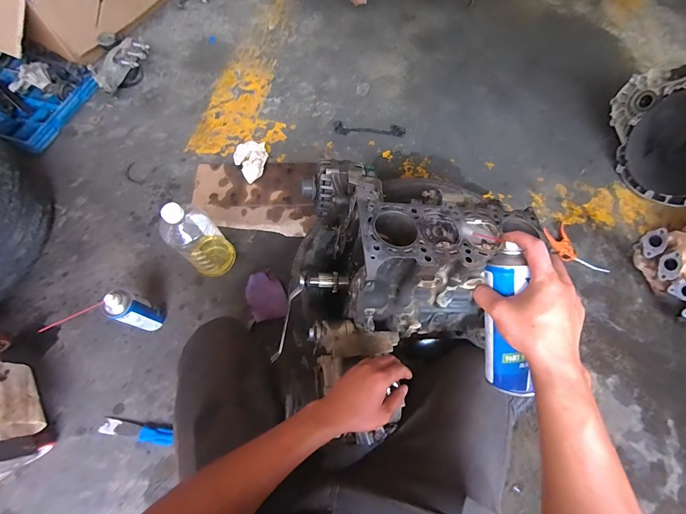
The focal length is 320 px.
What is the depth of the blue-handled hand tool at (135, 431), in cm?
73.9
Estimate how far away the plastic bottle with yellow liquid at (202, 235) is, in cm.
78.6
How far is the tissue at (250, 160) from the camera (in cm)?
102.3
